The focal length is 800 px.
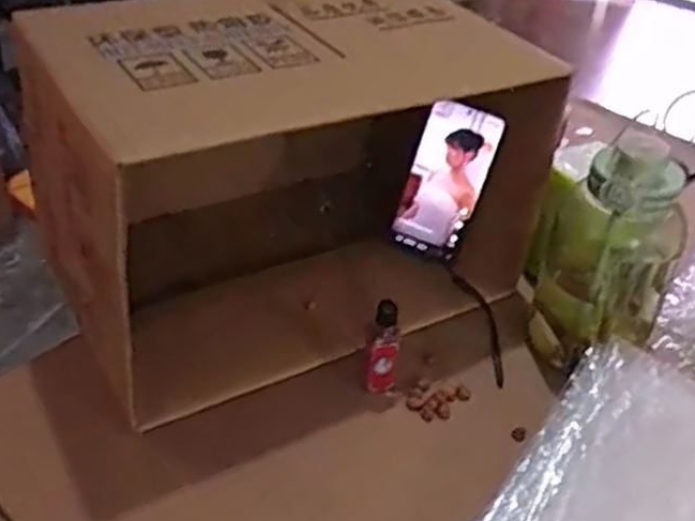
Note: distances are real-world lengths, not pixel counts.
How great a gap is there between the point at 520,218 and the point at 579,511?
28.6 cm

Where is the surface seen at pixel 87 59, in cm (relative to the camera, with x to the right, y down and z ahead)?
(-21.0, -16.2, 64.9)

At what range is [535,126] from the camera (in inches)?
27.42

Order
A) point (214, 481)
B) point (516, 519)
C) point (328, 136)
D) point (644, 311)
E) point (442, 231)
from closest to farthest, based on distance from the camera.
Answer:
point (516, 519), point (214, 481), point (644, 311), point (442, 231), point (328, 136)

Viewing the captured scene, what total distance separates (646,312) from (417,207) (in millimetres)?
235

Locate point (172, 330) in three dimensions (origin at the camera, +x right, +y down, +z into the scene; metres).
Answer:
(-0.150, 0.060, 0.696)

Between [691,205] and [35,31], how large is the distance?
2.448 feet

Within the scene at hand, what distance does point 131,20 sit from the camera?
692 mm

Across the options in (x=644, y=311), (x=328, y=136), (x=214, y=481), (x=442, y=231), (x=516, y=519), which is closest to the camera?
(x=516, y=519)

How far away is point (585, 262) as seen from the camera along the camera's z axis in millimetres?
732

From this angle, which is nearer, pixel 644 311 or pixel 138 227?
pixel 644 311

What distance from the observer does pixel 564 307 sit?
0.763 m

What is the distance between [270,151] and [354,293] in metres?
0.184

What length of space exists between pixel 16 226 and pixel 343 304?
1.902 m

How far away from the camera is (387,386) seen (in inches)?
27.23

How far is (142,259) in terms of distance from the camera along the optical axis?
0.825 meters

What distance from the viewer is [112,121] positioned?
2.103ft

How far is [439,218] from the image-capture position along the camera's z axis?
0.793 meters

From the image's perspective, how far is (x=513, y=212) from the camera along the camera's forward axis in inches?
29.57

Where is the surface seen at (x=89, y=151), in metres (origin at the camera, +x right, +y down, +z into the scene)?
(-0.193, -0.082, 0.603)

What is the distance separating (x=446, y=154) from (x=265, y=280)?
210 mm

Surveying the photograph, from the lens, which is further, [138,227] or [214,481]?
[138,227]

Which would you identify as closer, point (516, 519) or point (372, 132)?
point (516, 519)
